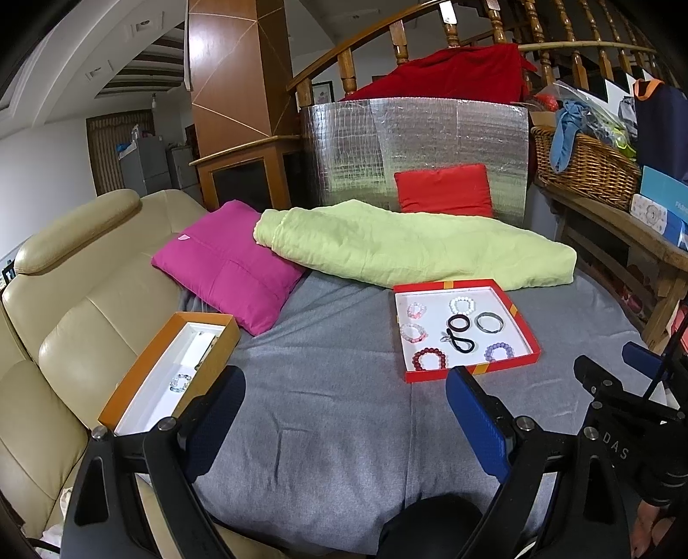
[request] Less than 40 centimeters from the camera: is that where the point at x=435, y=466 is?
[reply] Yes
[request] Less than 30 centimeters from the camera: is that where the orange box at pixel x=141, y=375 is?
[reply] No
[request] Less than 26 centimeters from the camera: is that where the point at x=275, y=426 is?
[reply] No
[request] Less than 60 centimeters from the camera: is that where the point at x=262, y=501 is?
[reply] Yes
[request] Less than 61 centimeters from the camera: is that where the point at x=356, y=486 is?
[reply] Yes
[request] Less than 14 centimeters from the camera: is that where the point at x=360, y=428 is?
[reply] No
